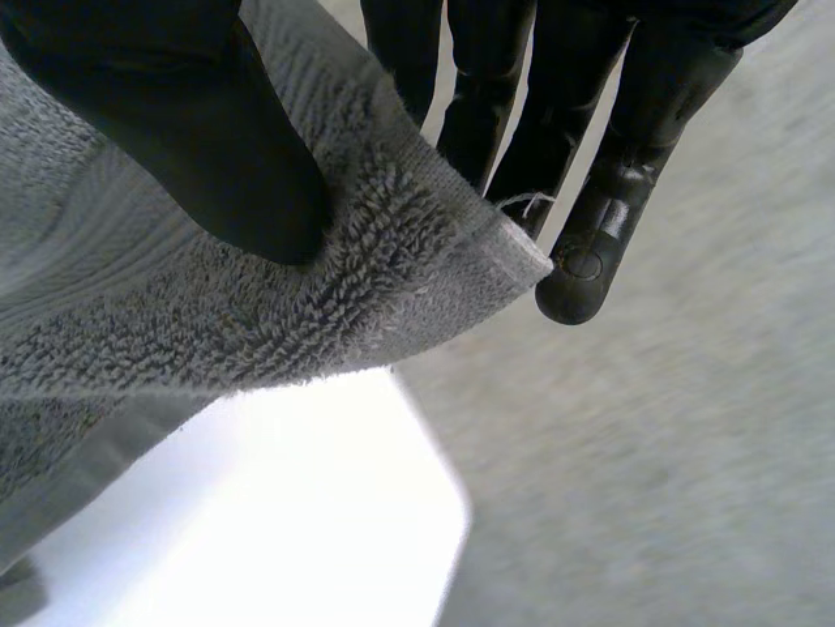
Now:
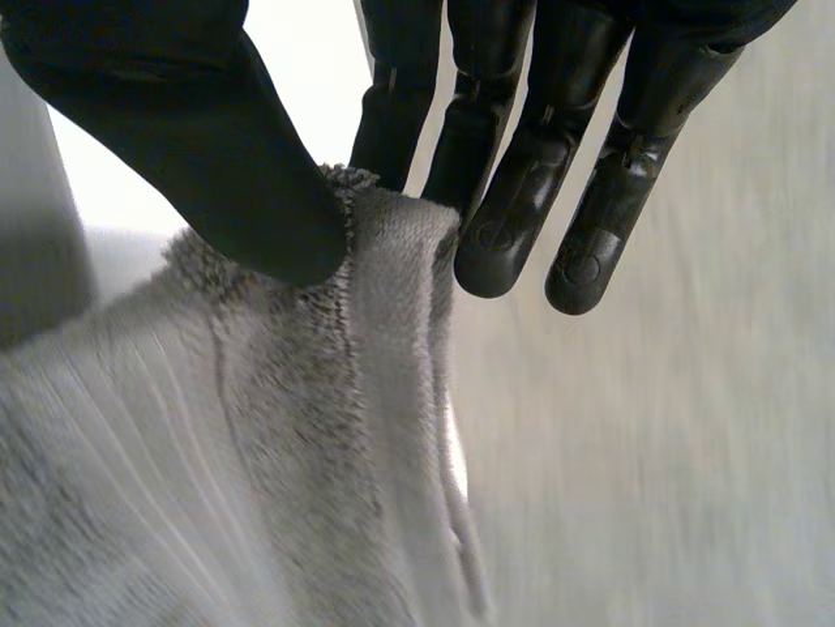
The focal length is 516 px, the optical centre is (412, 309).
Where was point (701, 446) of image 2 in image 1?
[631, 415]
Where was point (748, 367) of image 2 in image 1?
[646, 345]
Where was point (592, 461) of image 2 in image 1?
[554, 450]
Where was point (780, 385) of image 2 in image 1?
[674, 352]
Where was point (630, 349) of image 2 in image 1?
[555, 355]
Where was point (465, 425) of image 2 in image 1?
[447, 448]
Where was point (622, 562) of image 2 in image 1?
[602, 522]
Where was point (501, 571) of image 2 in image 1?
[513, 556]
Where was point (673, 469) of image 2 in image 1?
[617, 439]
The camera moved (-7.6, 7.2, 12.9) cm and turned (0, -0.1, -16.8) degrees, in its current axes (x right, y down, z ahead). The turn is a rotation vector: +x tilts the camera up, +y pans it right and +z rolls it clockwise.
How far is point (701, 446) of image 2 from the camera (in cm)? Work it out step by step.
Same point in image 1: (631, 415)
Lens distortion: small
Without the rotation = (631, 415) rotated by (0, 0.1, 16.8) degrees = (592, 474)
Disparity in x = 592 - 701 = -109 px
Pixels from centre = 592 - 412 = 180 px
Depth = (focal length * move right - pixels from centre * move ahead) / disparity = (516 * (-7.6) - 180 * 12.9) / (-109) = (-3921.6 - 2322) / (-109) = -6243.6 / (-109) = 57.3 cm
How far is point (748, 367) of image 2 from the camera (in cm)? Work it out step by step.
Same point in image 1: (646, 345)
Lens distortion: small
Without the rotation = (646, 345) rotated by (0, 0.1, 16.8) degrees = (627, 411)
Disparity in x = 627 - 748 = -121 px
Pixels from centre = 627 - 412 = 215 px
Depth = (focal length * move right - pixels from centre * move ahead) / disparity = (516 * (-7.6) - 215 * 12.9) / (-121) = (-3921.6 - 2773.5) / (-121) = -6695.1 / (-121) = 55.3 cm
